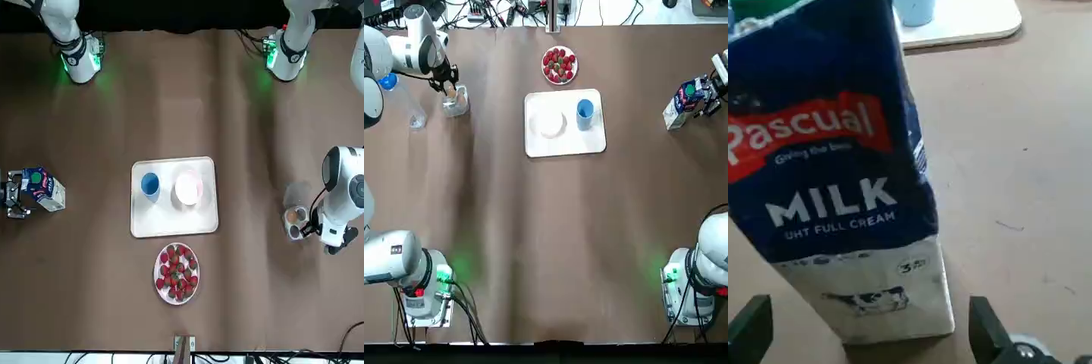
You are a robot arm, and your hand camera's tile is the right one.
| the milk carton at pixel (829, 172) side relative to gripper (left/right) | Left |
